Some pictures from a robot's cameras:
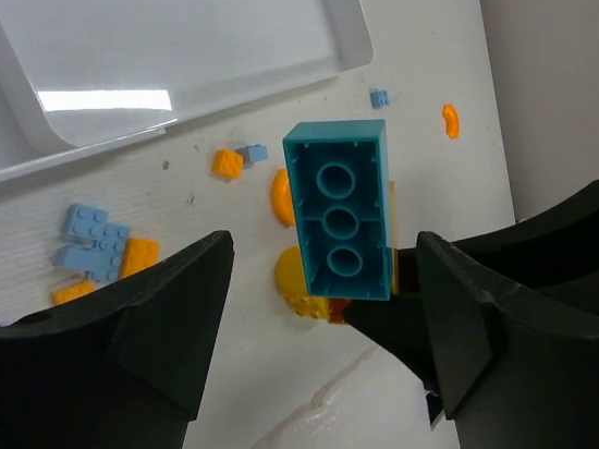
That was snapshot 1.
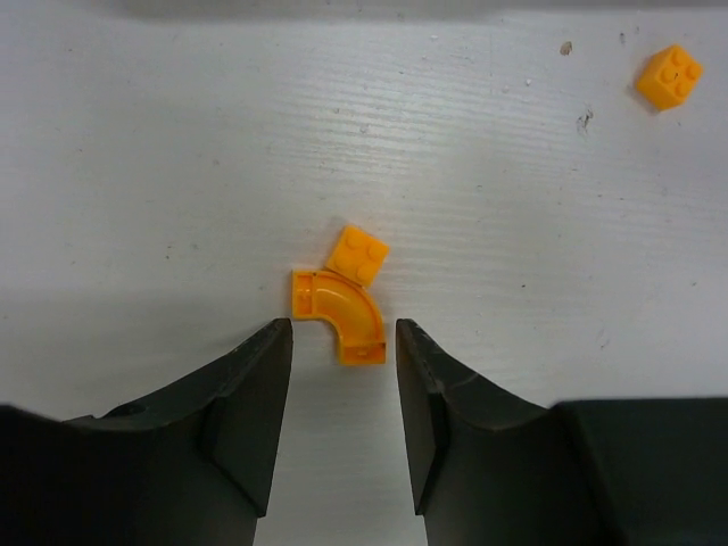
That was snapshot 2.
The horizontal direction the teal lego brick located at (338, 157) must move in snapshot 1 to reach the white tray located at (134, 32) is left.
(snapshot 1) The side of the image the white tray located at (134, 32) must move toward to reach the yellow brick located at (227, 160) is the right.
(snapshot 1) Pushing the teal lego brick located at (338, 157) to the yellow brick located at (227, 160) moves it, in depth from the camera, farther
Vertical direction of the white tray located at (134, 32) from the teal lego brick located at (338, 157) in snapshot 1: up
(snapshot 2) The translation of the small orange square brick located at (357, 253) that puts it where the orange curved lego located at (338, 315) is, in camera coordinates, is 7 mm left, 21 mm down and 1 mm forward.
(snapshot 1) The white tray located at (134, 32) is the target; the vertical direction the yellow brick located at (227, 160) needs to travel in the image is up.
